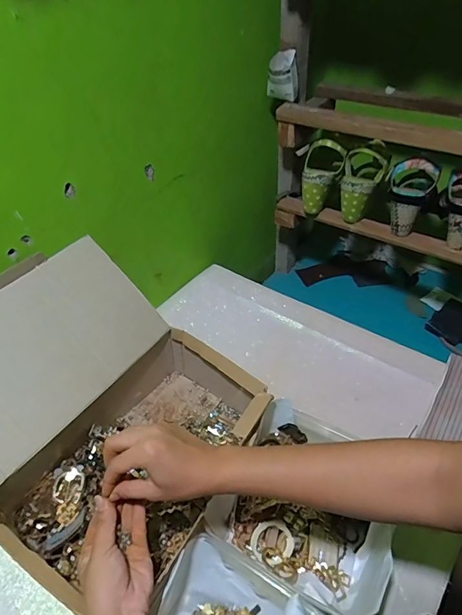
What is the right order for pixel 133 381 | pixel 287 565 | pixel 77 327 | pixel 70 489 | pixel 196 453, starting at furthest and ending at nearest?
1. pixel 133 381
2. pixel 77 327
3. pixel 70 489
4. pixel 287 565
5. pixel 196 453

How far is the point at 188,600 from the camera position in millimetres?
463

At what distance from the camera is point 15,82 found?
489 mm

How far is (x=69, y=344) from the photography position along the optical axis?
22.82 inches

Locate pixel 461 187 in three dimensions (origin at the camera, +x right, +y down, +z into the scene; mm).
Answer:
(469, -244, 846)

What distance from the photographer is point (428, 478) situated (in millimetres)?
333

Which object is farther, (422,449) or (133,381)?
(133,381)

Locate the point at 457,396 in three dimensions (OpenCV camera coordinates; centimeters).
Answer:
(36.1, 14.2, 66.2)

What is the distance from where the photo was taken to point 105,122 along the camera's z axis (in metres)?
0.602

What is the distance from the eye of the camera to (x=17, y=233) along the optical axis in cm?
54.3

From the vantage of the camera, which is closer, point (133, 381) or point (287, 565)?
point (287, 565)

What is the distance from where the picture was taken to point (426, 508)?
0.331 metres

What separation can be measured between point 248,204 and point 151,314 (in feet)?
1.629

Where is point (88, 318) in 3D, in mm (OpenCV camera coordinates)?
(-206, 15, 600)

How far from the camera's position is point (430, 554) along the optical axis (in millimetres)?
492

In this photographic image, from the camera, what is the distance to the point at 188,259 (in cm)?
89.5

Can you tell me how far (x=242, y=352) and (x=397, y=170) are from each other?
449mm

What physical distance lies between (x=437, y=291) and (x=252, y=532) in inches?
32.48

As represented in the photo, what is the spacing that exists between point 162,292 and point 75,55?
42.9 cm

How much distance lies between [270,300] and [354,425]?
288mm

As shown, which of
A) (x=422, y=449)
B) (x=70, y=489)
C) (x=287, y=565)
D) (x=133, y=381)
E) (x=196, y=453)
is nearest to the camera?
(x=422, y=449)

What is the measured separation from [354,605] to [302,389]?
31.0 centimetres

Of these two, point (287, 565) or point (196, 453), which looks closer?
point (196, 453)
